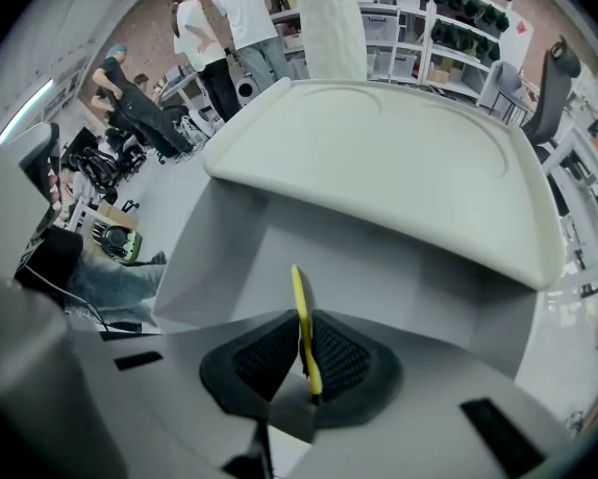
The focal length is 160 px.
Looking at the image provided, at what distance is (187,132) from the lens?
141.0cm

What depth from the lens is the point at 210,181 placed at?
0.216 m

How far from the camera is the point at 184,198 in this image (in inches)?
53.14

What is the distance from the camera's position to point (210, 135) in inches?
63.33
